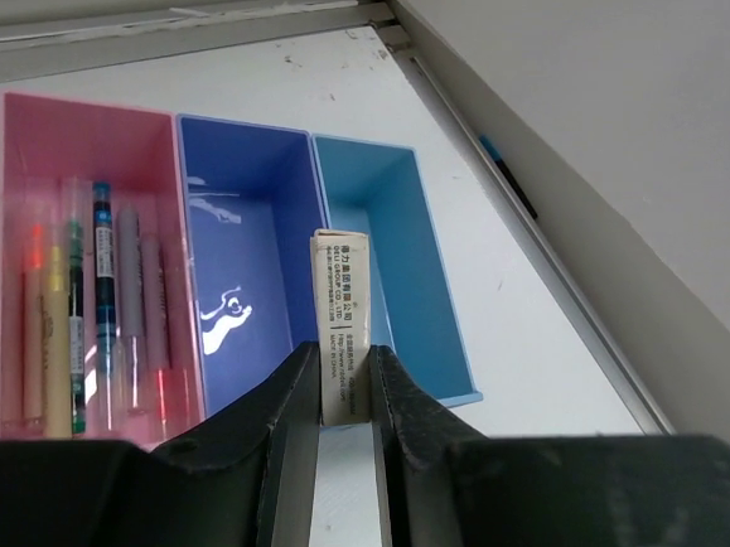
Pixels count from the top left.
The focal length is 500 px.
[INFO] the white box maximum length (cm): 5.5
[INFO] the white box est. width (cm): 1.5
[INFO] line length the pens at (102, 305) to the white box at (343, 305) (cm): 17.6
[INFO] farther item, the pens vs the white box: pens
